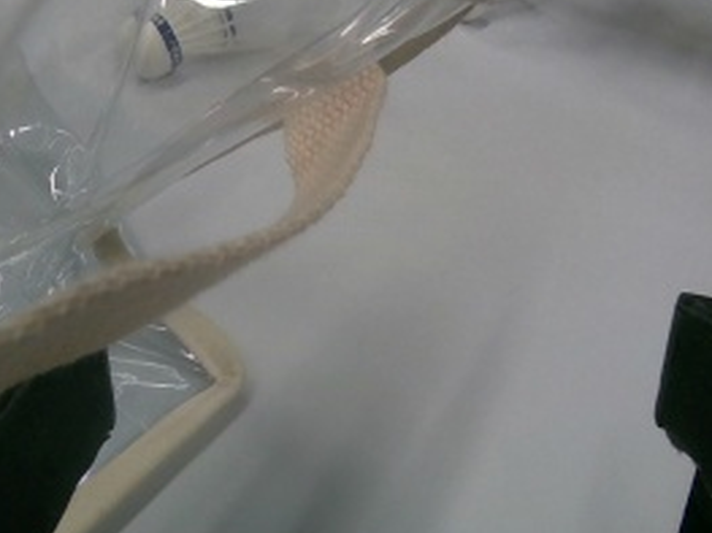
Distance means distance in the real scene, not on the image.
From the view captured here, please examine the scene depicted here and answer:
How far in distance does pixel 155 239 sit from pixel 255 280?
4.0 centimetres

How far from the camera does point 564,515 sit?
0.576ft

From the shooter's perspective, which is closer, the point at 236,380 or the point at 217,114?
the point at 236,380

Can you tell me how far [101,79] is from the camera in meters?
0.266

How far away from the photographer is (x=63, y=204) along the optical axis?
211 millimetres

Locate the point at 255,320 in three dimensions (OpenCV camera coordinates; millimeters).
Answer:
(-34, 18, 197)

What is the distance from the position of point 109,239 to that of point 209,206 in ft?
0.134

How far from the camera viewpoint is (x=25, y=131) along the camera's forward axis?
230 millimetres

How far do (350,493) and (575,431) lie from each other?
0.267ft

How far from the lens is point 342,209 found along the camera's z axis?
0.243 metres

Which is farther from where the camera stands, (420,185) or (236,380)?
(420,185)

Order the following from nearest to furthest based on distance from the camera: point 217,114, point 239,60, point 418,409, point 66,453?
1. point 66,453
2. point 418,409
3. point 217,114
4. point 239,60

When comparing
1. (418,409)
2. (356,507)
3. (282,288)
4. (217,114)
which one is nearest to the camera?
(356,507)

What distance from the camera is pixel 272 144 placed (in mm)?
261

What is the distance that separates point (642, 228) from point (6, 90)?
0.290 m

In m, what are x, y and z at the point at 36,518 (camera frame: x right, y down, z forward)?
(-0.038, 0.030, 0.066)

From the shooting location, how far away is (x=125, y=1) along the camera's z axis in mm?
306

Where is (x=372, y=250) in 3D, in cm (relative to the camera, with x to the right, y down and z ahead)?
(0.6, -0.6, 23.1)

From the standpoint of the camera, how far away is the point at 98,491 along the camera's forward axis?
0.458 ft

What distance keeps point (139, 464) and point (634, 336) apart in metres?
0.186

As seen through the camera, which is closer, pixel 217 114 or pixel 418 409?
pixel 418 409

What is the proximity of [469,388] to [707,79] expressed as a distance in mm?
328

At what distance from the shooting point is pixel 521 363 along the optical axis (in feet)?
0.691
